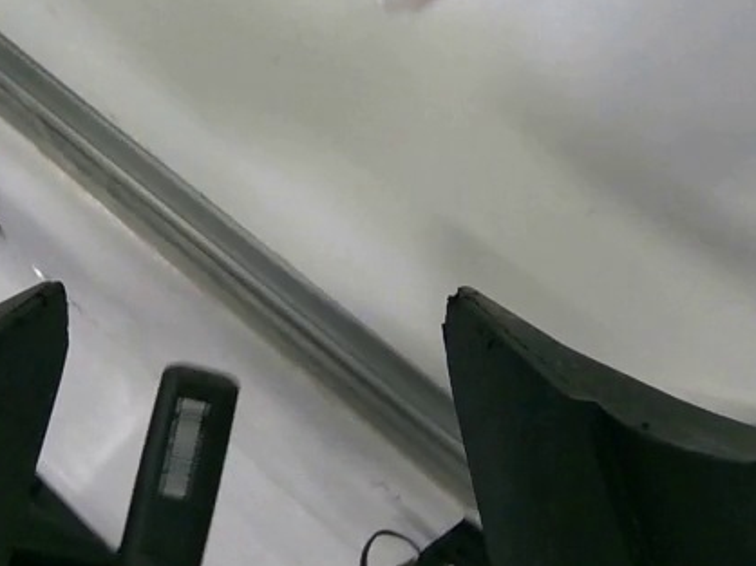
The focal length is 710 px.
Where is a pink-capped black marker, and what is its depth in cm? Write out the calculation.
Position in the image: (187, 440)
Edge pixels: (133, 496), (212, 514)
Size in pixels = √((212 − 133)² + (514 − 496)²) = 81 px
Real size ≈ 2.5 cm
Depth = focal length × real size ÷ size in pixels = 710 × 2.5 ÷ 81 = 21.9 cm
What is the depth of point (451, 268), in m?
0.320
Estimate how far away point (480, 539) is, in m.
0.387
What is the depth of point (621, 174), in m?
0.250
